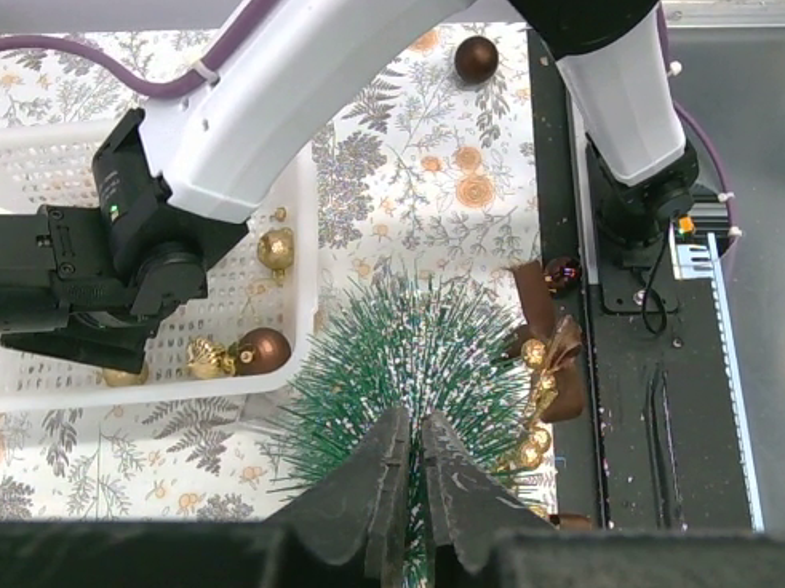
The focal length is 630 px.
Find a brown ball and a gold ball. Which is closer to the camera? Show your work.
Brown ball: at (477, 58), depth ≈ 66.2 cm
Gold ball: at (534, 350), depth ≈ 31.8 cm
Comparison: 31.8 < 66.2
Closer: gold ball
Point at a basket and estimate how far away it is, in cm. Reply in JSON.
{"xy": [23, 170], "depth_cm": 58.1}
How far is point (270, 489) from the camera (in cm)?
54.7
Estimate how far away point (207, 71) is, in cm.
28.9
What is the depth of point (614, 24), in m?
0.290
